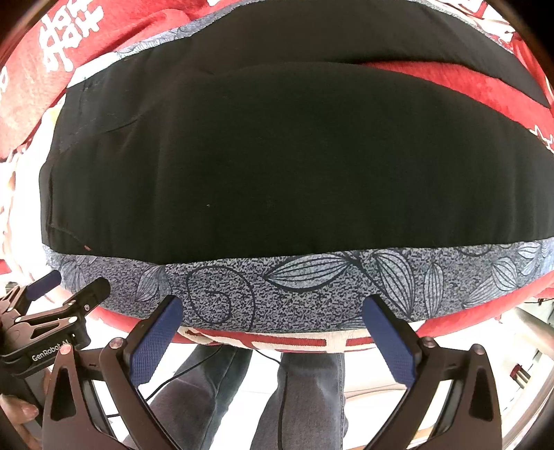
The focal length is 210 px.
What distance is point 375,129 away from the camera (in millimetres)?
120

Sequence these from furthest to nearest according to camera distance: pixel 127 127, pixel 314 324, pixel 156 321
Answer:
pixel 127 127
pixel 314 324
pixel 156 321

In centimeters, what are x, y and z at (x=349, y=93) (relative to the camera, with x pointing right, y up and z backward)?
(5.5, 10.1, -11.8)

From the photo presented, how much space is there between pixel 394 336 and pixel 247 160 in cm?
13.4

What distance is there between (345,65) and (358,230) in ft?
0.415

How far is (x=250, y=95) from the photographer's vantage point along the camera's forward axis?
0.437 ft

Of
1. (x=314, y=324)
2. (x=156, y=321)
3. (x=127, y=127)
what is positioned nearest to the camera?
(x=156, y=321)

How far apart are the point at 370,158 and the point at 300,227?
0.218 feet

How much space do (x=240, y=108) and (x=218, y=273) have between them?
0.121m

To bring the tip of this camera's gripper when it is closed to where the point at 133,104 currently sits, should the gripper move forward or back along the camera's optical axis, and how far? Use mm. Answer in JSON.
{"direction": "forward", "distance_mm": 53}

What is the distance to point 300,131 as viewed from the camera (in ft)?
0.428

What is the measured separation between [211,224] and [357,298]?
109 mm

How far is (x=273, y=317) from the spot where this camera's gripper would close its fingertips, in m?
0.016

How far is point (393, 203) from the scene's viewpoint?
0.395 feet

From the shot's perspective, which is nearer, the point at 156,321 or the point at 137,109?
the point at 156,321

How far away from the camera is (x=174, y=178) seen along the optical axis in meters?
0.148

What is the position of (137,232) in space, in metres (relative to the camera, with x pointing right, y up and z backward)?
(-0.122, 0.003, -0.166)

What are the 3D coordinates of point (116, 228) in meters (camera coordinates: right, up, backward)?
(-0.158, 0.007, -0.173)

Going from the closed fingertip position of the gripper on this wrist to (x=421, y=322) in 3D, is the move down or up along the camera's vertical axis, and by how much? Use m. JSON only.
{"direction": "down", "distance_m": 0.025}

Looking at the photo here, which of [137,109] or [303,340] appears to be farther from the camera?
[137,109]

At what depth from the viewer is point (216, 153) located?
14.1 cm

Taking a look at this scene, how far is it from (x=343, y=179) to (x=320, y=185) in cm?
1.6

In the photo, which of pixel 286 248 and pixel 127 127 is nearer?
pixel 286 248

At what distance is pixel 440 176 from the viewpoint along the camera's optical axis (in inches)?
4.36

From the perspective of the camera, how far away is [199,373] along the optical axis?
43.1 cm

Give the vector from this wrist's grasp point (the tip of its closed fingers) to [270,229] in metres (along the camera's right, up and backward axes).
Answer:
(-0.002, 0.040, -0.006)

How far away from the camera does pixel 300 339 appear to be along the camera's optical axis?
13.0 cm
